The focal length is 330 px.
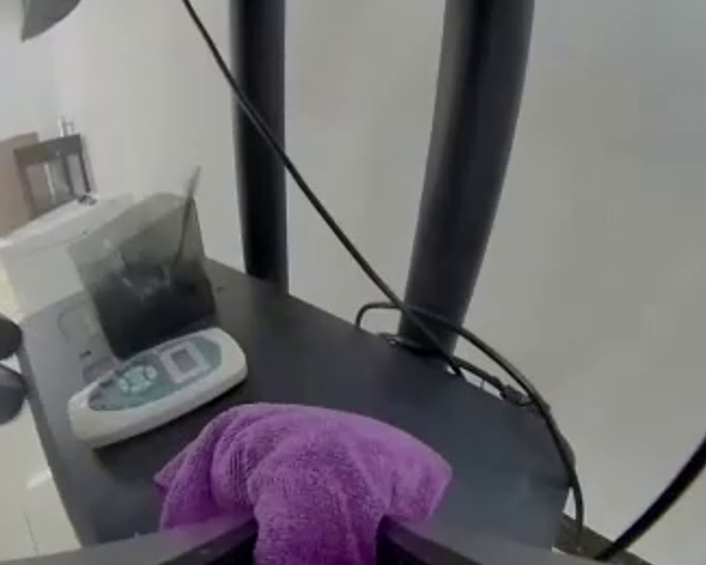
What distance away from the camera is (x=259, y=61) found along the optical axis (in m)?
0.267

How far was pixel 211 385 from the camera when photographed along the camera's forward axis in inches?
7.01

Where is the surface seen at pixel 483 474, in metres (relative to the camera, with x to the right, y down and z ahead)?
(0.072, 0.100, 0.152)

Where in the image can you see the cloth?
(305,542)

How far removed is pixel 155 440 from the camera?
15.4 centimetres

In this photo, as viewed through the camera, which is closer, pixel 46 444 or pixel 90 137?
pixel 46 444

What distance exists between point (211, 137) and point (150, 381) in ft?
3.336

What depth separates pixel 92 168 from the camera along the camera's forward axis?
1870mm

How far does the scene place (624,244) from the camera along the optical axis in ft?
1.365

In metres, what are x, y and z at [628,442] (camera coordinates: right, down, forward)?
(0.497, 0.258, 0.447)

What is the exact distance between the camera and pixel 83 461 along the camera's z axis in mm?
135

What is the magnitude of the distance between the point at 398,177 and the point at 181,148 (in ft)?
2.908

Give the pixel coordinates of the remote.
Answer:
(153, 385)

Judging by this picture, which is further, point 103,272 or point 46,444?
point 103,272

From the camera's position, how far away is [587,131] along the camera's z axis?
1.388 ft

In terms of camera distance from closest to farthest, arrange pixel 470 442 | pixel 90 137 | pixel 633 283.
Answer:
pixel 470 442
pixel 633 283
pixel 90 137

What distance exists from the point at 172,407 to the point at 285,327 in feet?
0.387

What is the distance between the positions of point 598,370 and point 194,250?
23.97 inches

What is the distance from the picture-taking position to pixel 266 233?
1.111 ft
